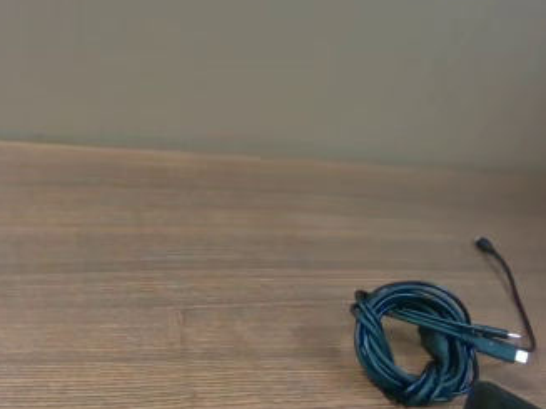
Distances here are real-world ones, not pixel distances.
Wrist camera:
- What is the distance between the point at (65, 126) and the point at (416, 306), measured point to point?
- approximately 42.0 centimeters
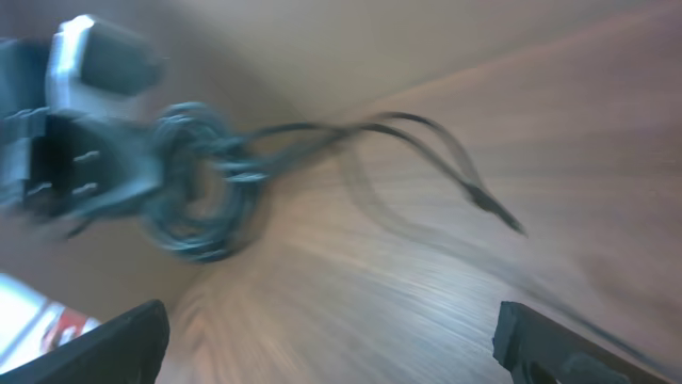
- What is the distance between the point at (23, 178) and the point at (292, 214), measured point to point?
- approximately 52.1 centimeters
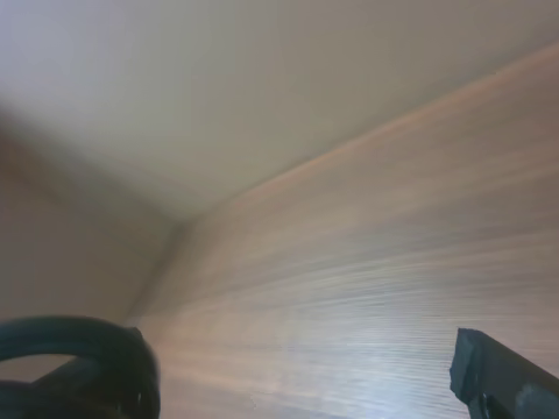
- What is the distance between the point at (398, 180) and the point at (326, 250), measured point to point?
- approximately 12.1 centimeters
